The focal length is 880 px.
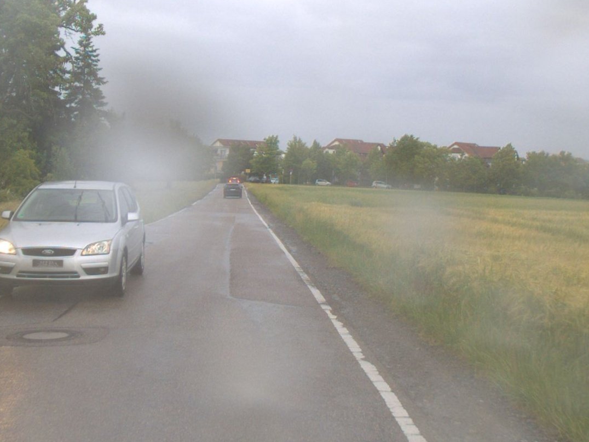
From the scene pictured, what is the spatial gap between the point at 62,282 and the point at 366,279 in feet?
15.0

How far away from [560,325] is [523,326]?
2.05ft

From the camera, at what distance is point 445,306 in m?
9.57

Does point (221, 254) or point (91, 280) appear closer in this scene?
point (91, 280)

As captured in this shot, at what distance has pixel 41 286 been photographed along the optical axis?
1163 cm

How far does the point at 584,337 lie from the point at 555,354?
10.7 inches

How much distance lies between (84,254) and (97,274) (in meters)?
0.30

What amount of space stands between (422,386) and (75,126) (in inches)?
2828

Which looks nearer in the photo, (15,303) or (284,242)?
(15,303)

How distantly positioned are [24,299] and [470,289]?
5829 millimetres

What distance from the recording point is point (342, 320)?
405 inches

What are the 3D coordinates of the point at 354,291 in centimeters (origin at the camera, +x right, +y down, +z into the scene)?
(86, 97, 1291)

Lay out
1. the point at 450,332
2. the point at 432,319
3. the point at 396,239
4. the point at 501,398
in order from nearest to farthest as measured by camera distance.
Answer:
the point at 501,398 → the point at 450,332 → the point at 432,319 → the point at 396,239

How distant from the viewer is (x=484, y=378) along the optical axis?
23.2 feet

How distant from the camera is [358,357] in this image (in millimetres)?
8074

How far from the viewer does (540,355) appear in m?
6.91

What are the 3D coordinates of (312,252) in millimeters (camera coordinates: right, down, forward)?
(423, 693, 20460)

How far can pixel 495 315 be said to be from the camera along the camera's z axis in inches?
332

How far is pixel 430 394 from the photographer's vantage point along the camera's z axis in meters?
6.86

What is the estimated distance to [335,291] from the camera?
13035 mm

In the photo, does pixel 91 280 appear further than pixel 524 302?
Yes

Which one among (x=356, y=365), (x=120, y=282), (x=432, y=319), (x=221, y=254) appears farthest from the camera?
(x=221, y=254)

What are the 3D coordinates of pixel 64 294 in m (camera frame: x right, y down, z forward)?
(-3.11, 0.95, 11.89)
